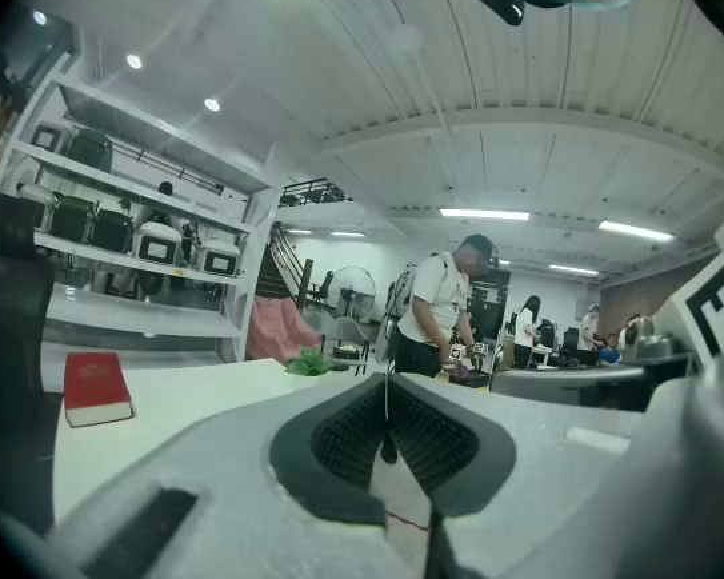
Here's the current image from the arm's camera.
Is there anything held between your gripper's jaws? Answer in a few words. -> No, nothing that I can see.
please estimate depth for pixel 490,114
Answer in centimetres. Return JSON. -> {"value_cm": 113}
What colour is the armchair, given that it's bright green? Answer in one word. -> Pink
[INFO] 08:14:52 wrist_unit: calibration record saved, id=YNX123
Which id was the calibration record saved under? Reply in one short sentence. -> The calibration record was saved under id YNX123.
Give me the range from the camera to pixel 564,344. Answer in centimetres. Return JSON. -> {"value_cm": 393}
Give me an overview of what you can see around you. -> I'm in a large indoor workspace with a white ribbed ceiling and bright strip lights. A white table with a red book and a small green plant is in front of me, and white shelves holding bulky containers stand to the left. Several people are further back, including one in a white T-shirt and dark cap who is looking down at something in front of them.
